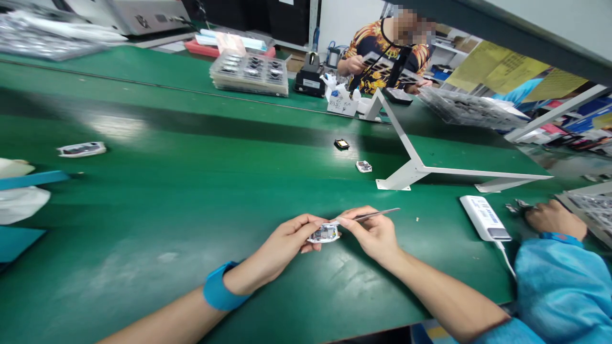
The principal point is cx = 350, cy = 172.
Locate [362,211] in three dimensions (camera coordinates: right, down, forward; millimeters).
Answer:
(19, 83, 241)

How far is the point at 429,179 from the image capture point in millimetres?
462

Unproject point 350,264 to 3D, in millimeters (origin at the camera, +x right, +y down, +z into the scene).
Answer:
(2, 218, 268)

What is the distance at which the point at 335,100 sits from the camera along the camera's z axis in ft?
1.829

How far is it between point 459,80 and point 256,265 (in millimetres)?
769

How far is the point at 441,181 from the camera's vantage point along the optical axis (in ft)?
1.554

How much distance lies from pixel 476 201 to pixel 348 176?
0.366 m

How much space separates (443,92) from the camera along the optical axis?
51.5 cm

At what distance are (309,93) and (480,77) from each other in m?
0.620

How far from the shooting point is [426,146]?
1.111 ft

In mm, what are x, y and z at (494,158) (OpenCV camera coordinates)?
(360, -43, 377)

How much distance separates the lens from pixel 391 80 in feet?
1.787

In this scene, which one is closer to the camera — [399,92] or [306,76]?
[399,92]

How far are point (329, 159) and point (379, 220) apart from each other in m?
0.272

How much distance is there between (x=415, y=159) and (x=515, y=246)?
420 mm

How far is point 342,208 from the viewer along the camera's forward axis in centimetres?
33.6

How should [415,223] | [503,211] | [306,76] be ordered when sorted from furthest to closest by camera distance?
[306,76]
[503,211]
[415,223]

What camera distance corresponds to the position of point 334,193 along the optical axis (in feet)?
1.164

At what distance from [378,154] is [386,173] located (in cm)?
9.6

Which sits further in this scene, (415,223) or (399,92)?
(399,92)

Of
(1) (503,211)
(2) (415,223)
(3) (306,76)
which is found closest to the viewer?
(2) (415,223)

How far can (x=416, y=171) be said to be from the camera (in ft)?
1.000

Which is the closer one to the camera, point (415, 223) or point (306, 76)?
point (415, 223)
